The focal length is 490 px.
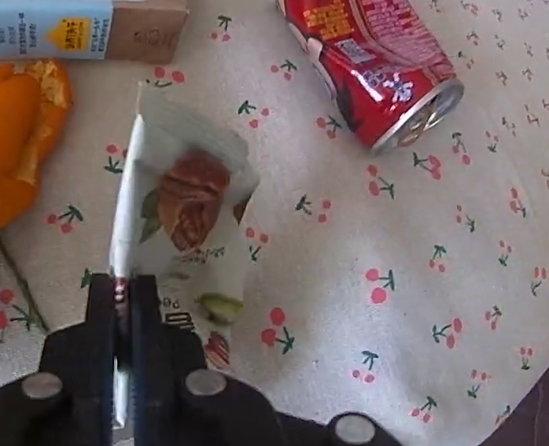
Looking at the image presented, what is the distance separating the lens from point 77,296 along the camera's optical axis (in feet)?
0.503

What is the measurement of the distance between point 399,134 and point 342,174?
28 millimetres

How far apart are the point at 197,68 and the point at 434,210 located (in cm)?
12.2

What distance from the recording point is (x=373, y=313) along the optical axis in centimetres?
18.4

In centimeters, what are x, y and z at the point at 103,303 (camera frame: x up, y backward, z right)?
(-1.8, -10.0, -3.6)

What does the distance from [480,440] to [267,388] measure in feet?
0.359

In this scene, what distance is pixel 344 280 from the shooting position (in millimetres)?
187

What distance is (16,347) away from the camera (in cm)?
14.1

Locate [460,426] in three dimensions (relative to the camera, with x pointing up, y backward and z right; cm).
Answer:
(-8.6, -18.6, 8.6)

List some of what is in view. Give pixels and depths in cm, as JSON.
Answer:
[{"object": "pecan wrapper", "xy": [182, 209], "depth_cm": 11.7}]

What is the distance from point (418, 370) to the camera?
7.21 inches

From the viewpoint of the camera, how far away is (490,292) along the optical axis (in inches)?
8.32

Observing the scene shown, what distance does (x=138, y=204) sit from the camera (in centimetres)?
10.6

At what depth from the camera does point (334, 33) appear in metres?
0.180

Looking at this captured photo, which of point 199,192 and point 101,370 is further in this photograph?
point 199,192

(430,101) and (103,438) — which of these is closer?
(103,438)

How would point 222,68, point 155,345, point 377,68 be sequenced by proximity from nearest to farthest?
1. point 155,345
2. point 377,68
3. point 222,68

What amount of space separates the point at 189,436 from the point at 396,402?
0.125 metres
